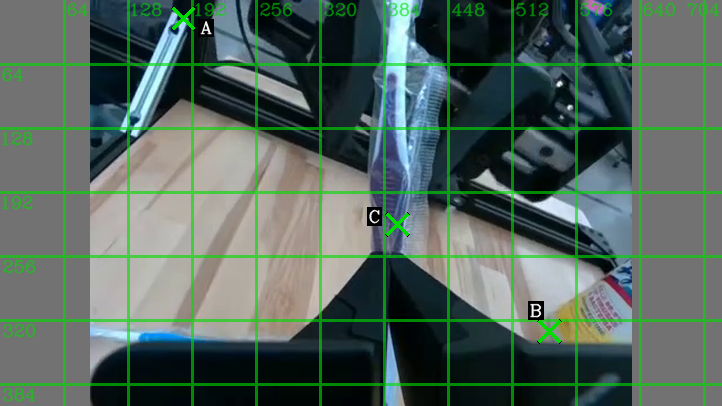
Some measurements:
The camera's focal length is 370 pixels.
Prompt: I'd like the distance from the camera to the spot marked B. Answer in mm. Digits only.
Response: 463

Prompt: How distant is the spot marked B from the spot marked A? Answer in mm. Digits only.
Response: 584

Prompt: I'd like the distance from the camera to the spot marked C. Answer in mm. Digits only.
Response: 111

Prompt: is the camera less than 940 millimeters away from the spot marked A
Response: Yes.

